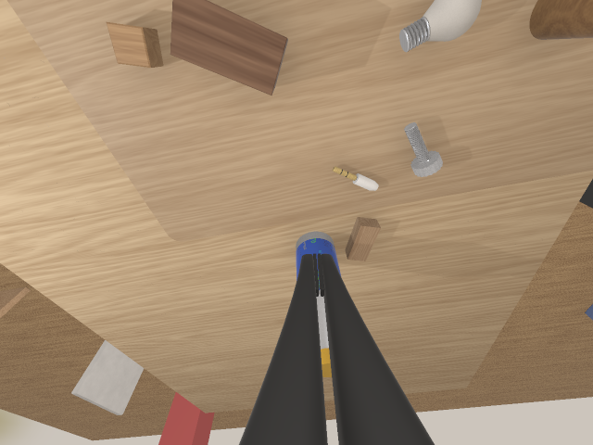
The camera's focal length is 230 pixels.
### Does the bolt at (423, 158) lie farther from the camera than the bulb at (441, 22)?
Yes

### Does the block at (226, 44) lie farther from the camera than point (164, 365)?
No

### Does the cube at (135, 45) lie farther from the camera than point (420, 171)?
No

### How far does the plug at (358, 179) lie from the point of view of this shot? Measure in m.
About 0.267 metres

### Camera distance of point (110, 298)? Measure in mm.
About 408 millimetres

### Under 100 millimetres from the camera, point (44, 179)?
No

